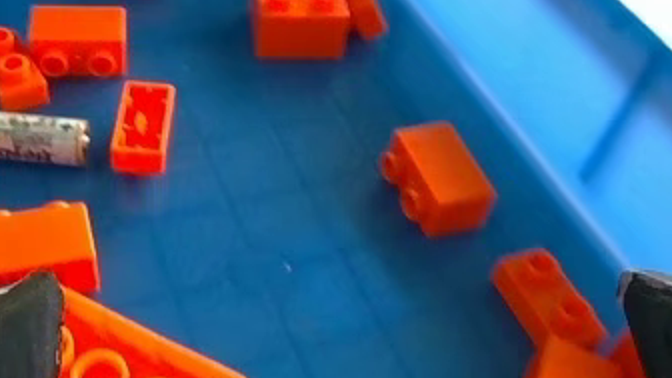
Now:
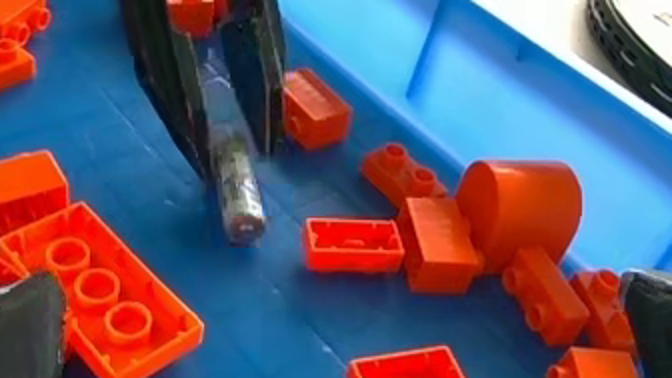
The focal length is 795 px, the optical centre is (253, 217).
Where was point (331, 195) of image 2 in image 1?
[446, 307]
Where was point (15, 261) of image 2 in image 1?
hidden
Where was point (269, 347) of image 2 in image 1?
out of view
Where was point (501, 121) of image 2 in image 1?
out of view
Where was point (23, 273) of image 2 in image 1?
out of view
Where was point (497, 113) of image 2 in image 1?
out of view
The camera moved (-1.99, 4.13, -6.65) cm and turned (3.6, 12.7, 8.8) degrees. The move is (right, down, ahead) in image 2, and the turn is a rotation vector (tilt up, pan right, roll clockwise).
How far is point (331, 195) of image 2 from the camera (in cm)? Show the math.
Same point in image 1: (446, 307)
Lens distortion: small
Without the rotation = (446, 307) rotated by (-3.6, -12.7, -8.8) degrees = (282, 338)
Shift in y = 338 - 195 = 143 px
Pixels from centre = 338 - 217 = 121 px
Depth = (focal length × move down - pixels from centre × move ahead) / shift = (795 × 4.13 - 121 × (-6.65)) / 143 = (3283.35 - (-804.65)) / 143 = 4088 / 143 = 28.6 cm
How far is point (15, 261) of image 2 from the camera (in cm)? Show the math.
Same point in image 1: hidden, so can't triangulate
Depth ≈ 22.5 cm
